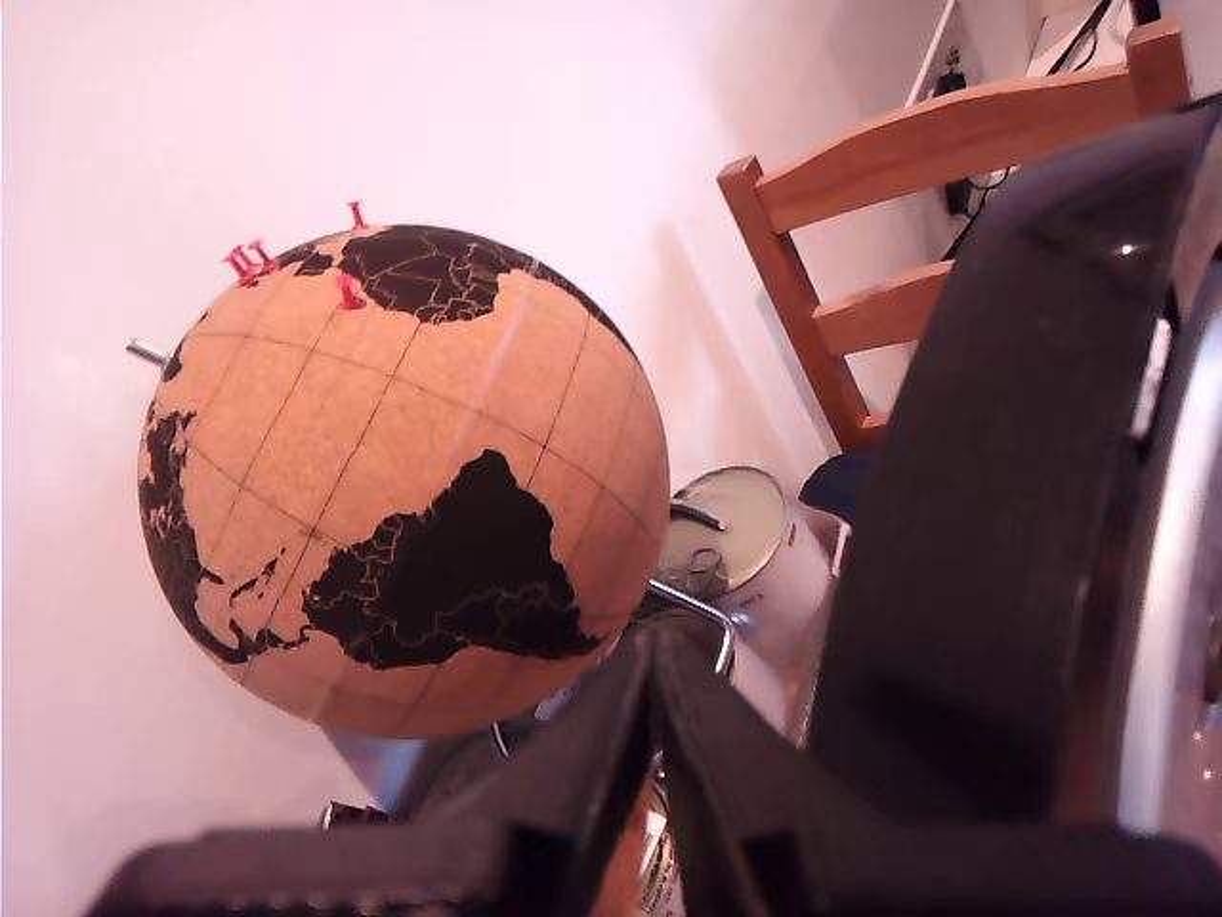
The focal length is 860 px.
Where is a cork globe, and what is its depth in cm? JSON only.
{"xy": [401, 478], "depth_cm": 30.8}
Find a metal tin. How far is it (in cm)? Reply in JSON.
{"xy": [736, 533], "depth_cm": 51.8}
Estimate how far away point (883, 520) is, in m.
0.136
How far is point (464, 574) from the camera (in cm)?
32.0
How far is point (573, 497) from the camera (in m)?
0.337
